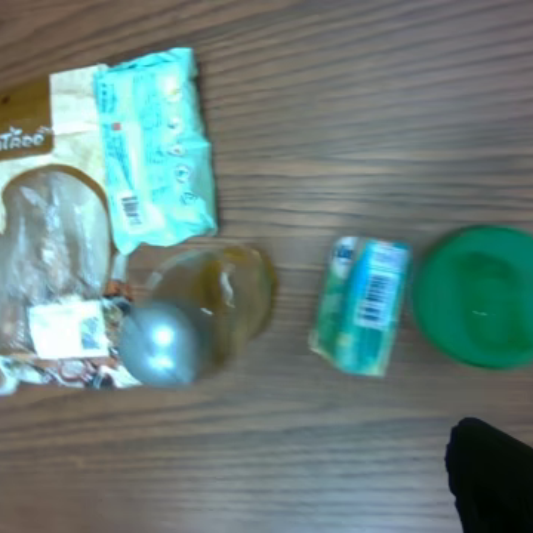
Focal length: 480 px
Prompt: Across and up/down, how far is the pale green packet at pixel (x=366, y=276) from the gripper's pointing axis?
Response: Right by 7.8 centimetres; down by 4.2 centimetres.

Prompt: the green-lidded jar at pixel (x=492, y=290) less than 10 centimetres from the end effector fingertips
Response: No.

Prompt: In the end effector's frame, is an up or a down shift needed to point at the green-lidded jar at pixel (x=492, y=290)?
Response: Down.

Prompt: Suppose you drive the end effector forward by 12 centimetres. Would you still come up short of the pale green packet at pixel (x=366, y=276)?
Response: Yes.

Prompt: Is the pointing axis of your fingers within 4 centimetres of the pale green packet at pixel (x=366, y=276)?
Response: No.

